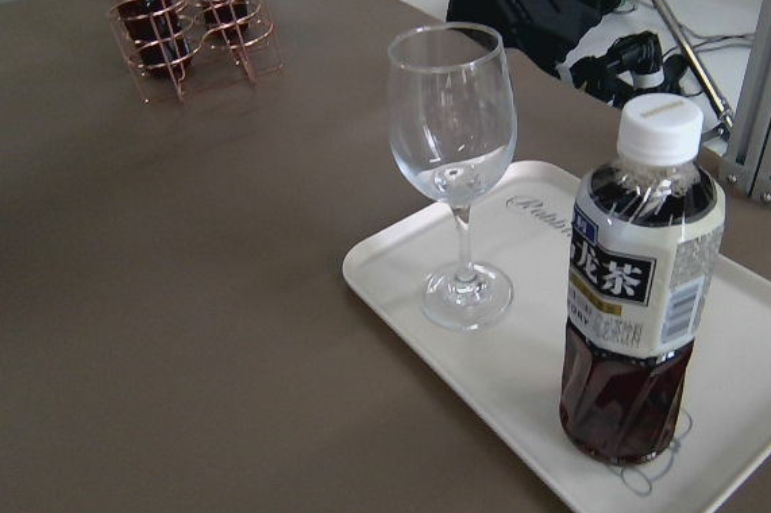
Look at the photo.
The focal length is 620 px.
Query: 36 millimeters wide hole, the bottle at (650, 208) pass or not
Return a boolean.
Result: False
